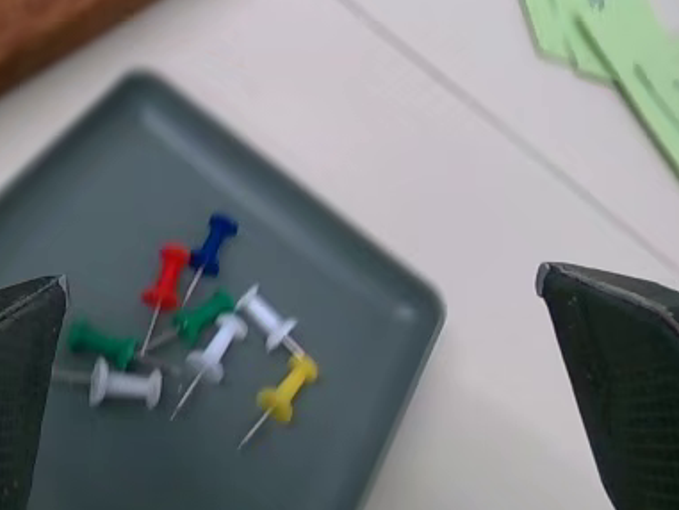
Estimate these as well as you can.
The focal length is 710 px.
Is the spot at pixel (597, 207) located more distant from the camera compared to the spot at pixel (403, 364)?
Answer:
Yes.
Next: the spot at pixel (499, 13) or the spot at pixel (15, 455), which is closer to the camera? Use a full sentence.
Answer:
Between the spot at pixel (499, 13) and the spot at pixel (15, 455), the one that comes first in depth is the spot at pixel (15, 455).
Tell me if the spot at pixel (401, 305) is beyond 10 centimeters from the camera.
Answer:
Yes.
